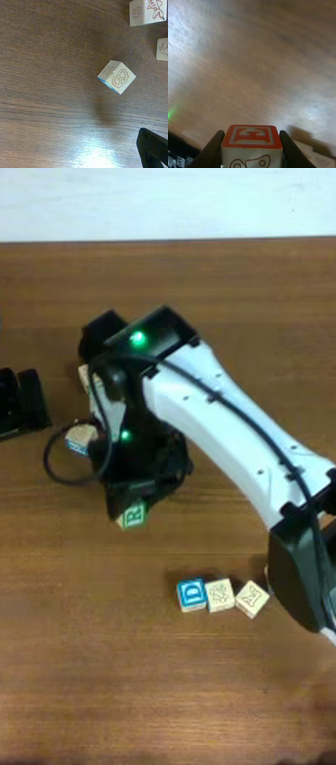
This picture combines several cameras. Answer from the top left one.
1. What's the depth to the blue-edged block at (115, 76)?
The camera is 0.186 m from the blue-edged block at (115, 76).
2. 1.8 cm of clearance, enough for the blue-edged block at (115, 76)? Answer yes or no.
no
